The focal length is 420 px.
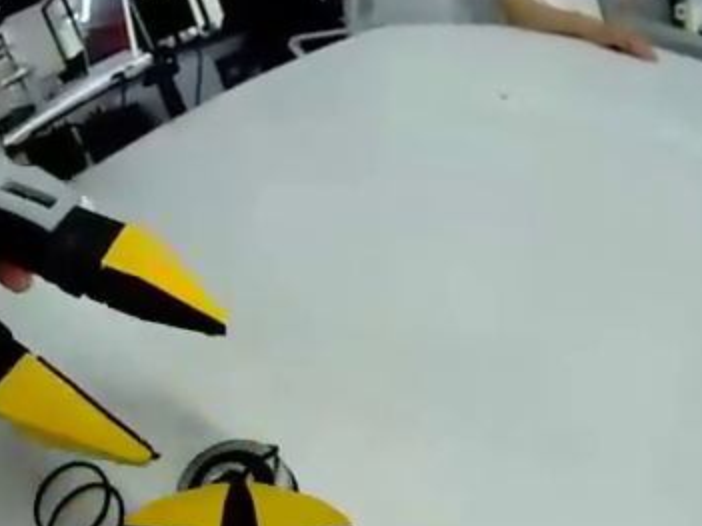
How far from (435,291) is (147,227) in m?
0.235

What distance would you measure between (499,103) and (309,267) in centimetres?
28.3

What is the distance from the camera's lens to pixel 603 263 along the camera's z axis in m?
0.202

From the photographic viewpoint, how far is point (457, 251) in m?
0.228

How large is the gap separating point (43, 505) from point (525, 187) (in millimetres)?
328

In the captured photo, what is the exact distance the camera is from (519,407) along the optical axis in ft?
0.498

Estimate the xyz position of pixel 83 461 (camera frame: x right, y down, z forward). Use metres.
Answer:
(-0.118, 0.093, 0.151)

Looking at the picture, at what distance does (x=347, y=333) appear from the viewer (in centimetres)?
19.6

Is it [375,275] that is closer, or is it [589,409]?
[589,409]

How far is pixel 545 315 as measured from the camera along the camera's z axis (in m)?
0.184

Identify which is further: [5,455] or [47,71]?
[47,71]

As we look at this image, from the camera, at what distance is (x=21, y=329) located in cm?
23.4

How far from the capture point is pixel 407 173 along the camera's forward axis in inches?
11.98

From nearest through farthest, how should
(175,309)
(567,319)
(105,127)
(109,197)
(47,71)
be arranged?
1. (175,309)
2. (567,319)
3. (109,197)
4. (105,127)
5. (47,71)

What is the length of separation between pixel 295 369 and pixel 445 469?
80mm

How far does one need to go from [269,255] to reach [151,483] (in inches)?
5.90

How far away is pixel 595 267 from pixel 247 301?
191 mm

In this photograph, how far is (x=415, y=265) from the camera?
0.226 m

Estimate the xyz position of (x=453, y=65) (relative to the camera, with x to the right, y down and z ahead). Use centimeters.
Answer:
(15.0, -26.0, 51.6)

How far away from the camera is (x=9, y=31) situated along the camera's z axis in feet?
8.547

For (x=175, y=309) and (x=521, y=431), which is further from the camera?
(x=521, y=431)

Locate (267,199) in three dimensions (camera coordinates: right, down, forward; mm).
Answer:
(-62, -48, 309)

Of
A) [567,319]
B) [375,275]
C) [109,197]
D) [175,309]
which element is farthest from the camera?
[109,197]
